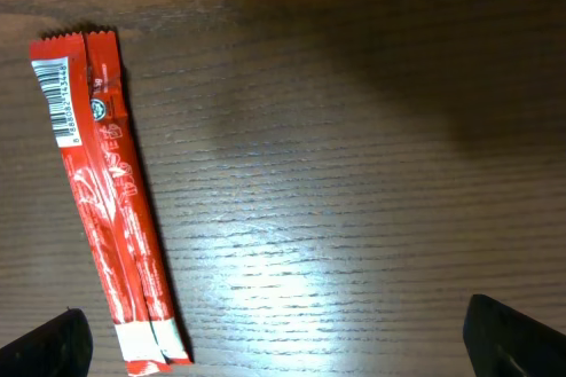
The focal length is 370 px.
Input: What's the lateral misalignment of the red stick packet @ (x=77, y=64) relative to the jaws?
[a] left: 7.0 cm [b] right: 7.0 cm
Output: a
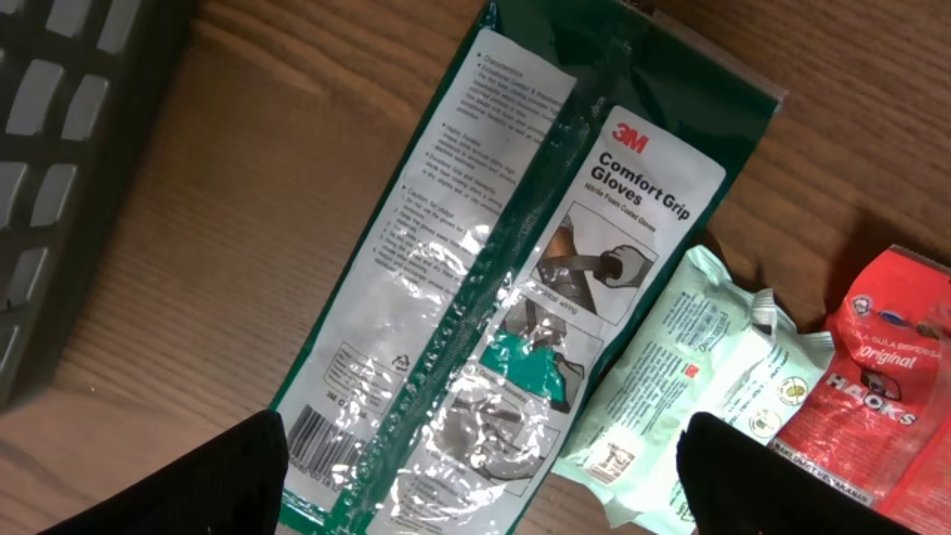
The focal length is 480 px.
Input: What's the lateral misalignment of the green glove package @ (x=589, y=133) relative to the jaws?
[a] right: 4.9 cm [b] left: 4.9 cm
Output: a
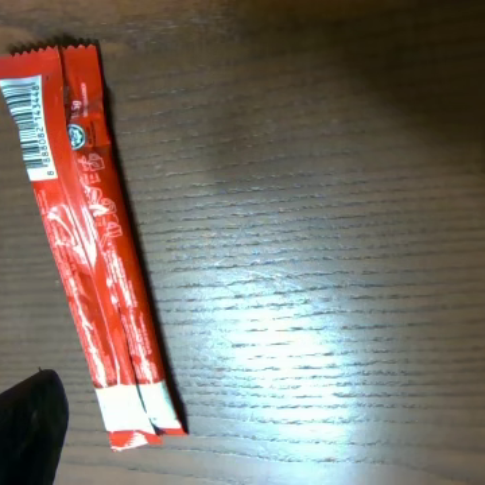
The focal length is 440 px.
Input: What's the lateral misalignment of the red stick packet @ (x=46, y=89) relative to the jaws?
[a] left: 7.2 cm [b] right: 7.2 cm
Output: a
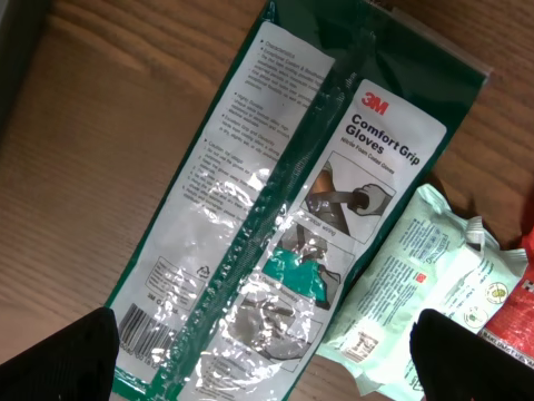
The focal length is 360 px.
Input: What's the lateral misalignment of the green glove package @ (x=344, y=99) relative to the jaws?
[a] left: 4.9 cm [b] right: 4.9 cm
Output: b
